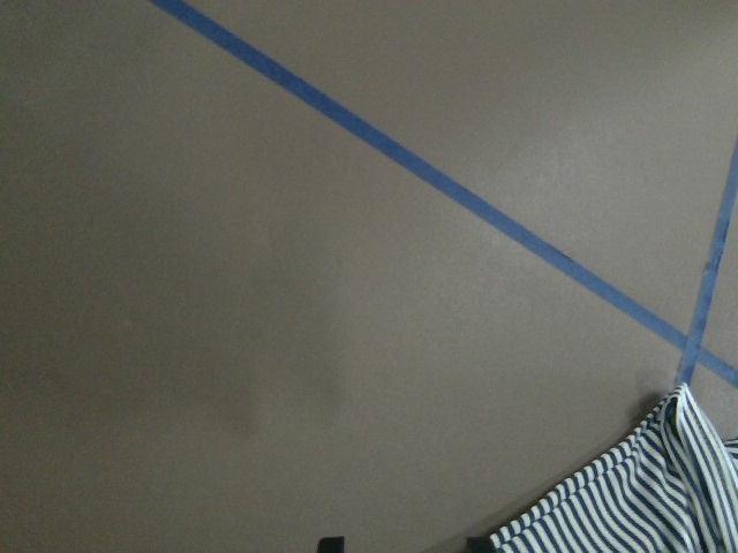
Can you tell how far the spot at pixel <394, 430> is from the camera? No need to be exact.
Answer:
Somewhere near 241 mm.
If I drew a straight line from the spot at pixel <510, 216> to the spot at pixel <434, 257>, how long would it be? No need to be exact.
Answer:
About 52 mm, straight-line.
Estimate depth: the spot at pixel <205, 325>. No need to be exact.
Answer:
I'd say 225 mm.
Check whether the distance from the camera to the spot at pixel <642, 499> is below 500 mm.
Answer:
yes
